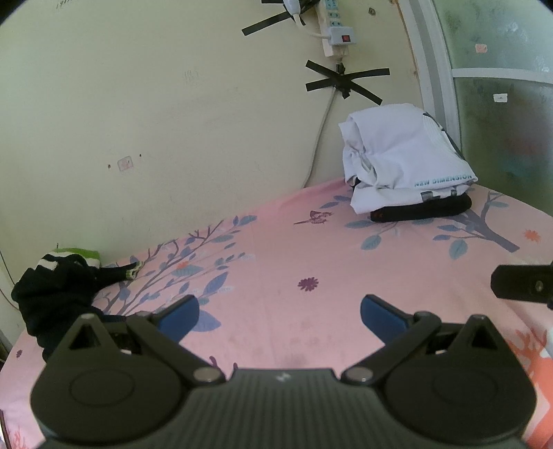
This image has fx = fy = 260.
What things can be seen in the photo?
Patterned sheet, folded cloths, dark clothing, power strip, tape, wall, gripper
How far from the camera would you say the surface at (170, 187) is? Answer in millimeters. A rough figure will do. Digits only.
497
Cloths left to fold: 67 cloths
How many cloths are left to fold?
67 cloths
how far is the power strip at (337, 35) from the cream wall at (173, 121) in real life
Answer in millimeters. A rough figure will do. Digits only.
367
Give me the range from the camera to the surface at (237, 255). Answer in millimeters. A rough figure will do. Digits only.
421
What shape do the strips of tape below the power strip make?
They cross each other in a rough X or star shape.
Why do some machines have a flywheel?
A flywheel stores spinning energy and helps keep the machine's speed steady.
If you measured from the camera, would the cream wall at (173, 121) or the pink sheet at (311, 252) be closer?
pink sheet
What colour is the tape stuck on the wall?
Black
